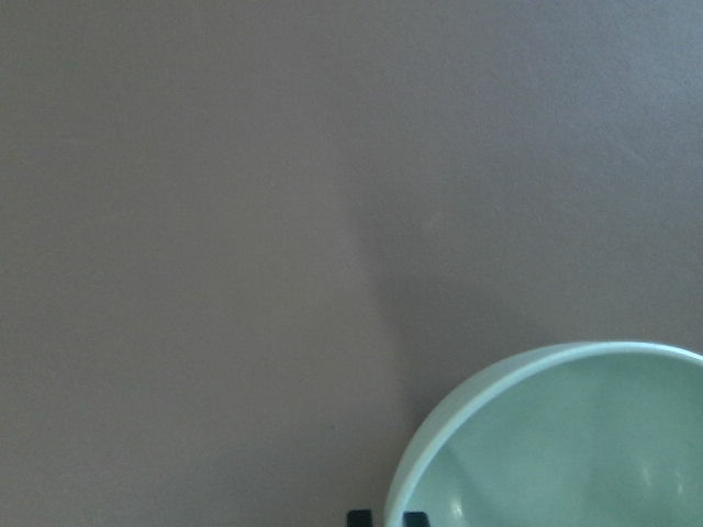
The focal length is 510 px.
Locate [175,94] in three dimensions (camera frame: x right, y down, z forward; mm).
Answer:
(-62, -60, 179)

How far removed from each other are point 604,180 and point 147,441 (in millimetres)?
197

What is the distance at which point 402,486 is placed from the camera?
0.180 meters

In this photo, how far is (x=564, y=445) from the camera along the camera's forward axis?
18.9 cm

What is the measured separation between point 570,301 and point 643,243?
0.121 feet

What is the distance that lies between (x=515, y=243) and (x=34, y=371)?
0.181 meters

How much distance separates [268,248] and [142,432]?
0.081m

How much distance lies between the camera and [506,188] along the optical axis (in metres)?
0.192

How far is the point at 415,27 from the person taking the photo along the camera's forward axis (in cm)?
18.6

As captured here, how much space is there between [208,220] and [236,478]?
96 millimetres

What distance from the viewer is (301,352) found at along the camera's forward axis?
189mm

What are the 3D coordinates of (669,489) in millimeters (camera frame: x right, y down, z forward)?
(116, 81, 185)

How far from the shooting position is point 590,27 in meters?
0.192

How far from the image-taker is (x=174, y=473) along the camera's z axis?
0.187 meters

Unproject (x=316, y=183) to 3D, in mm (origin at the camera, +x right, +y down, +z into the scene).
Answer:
(-13, -30, 186)

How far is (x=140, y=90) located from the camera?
178 millimetres

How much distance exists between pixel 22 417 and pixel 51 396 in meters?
0.012

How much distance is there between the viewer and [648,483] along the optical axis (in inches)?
7.36
